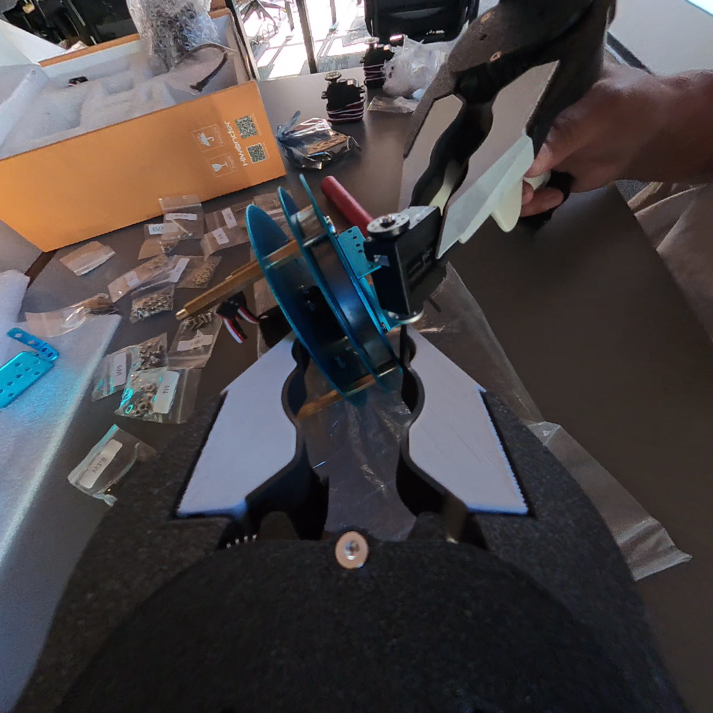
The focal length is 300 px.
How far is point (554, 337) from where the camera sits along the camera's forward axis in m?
0.21

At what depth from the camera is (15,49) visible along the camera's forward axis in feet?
1.36

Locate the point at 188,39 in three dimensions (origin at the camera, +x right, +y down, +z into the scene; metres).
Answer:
(-0.214, -0.405, 0.382)

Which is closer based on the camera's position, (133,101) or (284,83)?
(133,101)

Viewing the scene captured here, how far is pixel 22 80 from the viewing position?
39.3cm

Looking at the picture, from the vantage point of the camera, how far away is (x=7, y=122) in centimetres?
34.9

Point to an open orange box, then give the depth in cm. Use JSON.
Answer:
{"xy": [127, 162], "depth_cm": 29.2}

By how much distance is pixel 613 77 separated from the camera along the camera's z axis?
177 mm

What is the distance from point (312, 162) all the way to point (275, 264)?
0.29 metres

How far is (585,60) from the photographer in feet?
0.42

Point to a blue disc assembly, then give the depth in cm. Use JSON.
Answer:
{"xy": [332, 300], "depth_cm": 10.3}

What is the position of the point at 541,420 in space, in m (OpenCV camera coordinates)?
(0.112, 0.039, 0.181)

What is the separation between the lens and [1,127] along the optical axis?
1.112ft

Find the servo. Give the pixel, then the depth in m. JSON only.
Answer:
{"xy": [401, 262], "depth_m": 0.131}

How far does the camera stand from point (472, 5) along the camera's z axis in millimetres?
1549

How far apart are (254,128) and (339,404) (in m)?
0.29

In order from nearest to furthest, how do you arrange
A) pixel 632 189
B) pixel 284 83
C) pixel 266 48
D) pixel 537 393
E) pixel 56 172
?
pixel 537 393 < pixel 56 172 < pixel 632 189 < pixel 284 83 < pixel 266 48

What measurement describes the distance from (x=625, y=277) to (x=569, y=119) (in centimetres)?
12.6

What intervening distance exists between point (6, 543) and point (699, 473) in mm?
398

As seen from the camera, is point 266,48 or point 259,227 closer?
point 259,227
